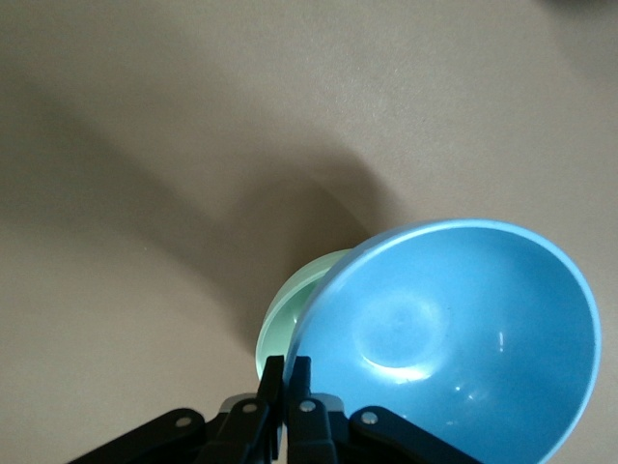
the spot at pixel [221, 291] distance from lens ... 0.268 meters
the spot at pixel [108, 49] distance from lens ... 0.198 meters
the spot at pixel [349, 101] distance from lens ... 0.226 meters
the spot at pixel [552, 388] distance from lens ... 0.158 meters
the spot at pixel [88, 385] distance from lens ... 0.285 meters
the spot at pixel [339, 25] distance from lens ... 0.209 meters
